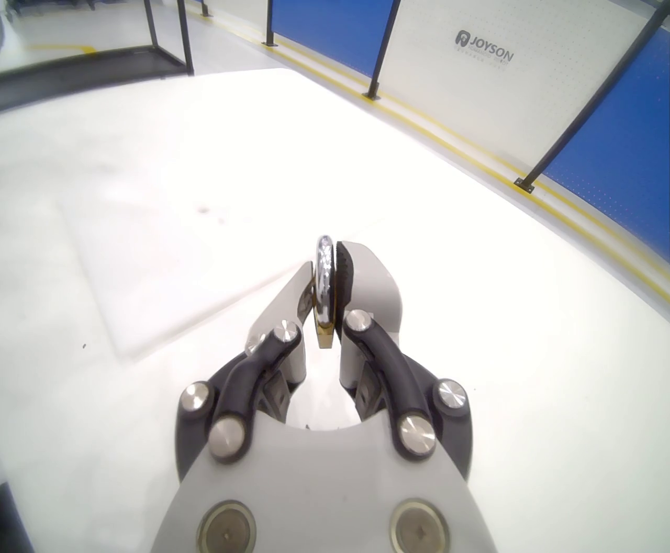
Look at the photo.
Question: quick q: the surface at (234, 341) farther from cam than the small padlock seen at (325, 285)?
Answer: yes

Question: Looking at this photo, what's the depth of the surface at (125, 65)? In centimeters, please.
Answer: about 90.7 cm

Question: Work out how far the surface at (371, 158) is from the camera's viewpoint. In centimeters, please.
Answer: about 40.1 cm

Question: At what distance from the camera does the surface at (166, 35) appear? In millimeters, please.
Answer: about 2283 mm

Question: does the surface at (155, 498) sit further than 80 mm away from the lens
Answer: yes

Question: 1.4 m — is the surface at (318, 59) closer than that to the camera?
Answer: no

